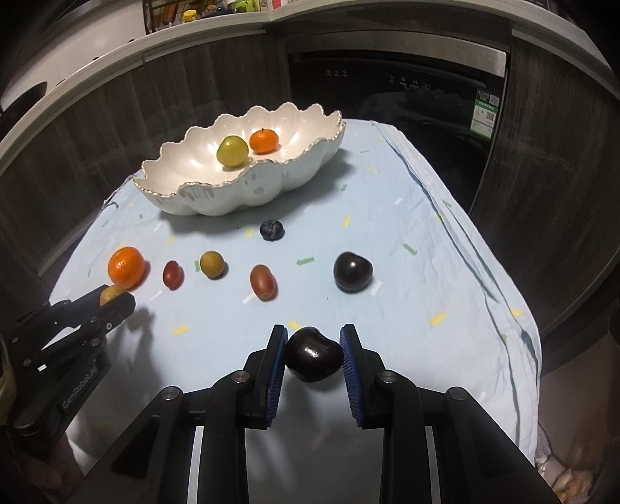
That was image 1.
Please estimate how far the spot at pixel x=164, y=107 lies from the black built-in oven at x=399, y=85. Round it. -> ~56 cm
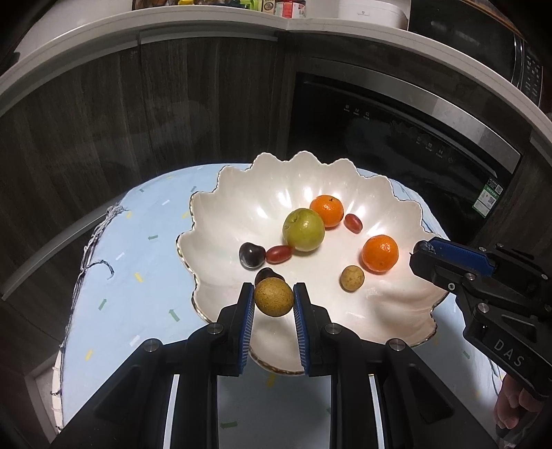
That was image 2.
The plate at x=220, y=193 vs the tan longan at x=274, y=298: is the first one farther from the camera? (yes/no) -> Yes
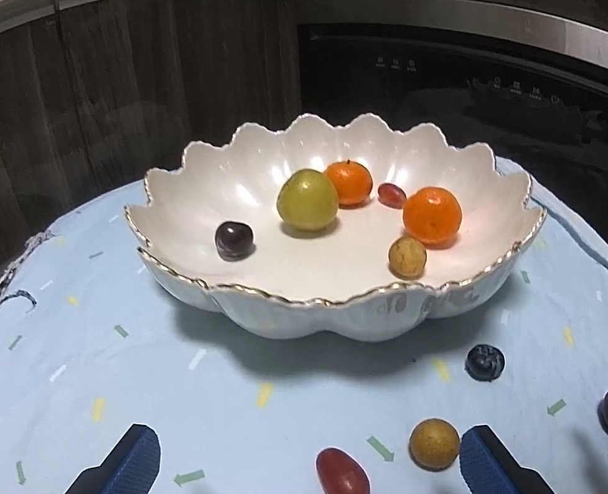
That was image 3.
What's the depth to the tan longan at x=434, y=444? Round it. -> ~14 cm
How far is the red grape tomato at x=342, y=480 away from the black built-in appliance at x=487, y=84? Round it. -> ~52 cm
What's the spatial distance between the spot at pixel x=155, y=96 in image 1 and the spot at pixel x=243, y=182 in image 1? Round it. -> ~53 cm
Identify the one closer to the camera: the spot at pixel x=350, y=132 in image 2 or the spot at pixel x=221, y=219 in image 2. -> The spot at pixel x=221, y=219 in image 2
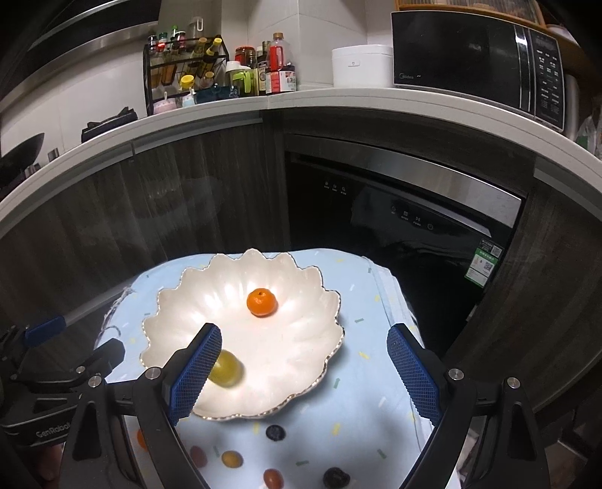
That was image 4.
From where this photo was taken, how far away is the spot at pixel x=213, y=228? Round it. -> ~63 cm
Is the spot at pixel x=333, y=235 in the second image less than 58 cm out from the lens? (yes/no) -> Yes
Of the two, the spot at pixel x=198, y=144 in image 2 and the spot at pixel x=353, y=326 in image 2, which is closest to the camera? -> The spot at pixel x=353, y=326 in image 2
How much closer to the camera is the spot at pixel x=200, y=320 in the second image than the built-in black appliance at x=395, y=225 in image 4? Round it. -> 25 cm
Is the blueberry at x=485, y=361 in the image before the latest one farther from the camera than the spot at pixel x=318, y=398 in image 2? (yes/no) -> Yes
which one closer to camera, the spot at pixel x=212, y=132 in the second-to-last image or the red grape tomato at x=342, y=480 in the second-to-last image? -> The red grape tomato at x=342, y=480 in the second-to-last image
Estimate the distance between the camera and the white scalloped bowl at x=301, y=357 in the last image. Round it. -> ~30 cm
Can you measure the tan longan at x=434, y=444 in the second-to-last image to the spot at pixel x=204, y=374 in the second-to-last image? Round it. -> ~13 cm
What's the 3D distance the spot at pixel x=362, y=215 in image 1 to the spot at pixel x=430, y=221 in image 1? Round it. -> ~7 cm
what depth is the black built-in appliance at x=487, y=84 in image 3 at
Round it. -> ~46 cm
